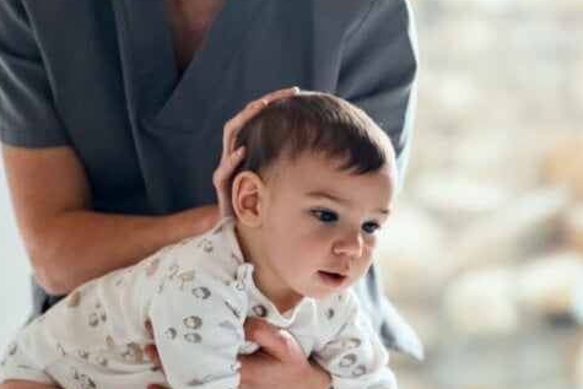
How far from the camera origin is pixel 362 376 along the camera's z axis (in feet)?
5.53

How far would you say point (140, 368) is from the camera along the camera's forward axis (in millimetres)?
1659

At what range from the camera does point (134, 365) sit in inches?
65.3

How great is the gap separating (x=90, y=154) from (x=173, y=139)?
106 mm

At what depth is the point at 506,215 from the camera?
125 inches

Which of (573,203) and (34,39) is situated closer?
(34,39)

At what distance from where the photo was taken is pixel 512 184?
3.16 meters

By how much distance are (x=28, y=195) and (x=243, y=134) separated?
371 millimetres

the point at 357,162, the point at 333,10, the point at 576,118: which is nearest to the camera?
the point at 357,162

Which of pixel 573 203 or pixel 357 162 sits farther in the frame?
pixel 573 203

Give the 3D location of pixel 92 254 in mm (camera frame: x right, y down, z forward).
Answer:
(-227, 69, 1762)

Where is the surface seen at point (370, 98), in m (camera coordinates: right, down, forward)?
(0.09, -0.12, 1.87)

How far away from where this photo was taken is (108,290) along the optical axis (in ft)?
5.50

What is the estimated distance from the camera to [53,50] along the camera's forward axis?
185 centimetres

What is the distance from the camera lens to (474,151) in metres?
3.19

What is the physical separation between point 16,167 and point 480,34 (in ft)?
4.97

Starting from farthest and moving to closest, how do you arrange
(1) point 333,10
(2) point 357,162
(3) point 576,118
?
(3) point 576,118 → (1) point 333,10 → (2) point 357,162

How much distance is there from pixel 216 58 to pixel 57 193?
25cm

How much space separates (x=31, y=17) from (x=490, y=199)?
1525 mm

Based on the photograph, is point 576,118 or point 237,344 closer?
point 237,344

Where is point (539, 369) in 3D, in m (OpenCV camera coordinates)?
(0.50, 0.35, 3.15)

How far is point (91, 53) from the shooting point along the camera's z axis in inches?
73.1

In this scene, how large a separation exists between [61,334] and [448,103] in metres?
1.65
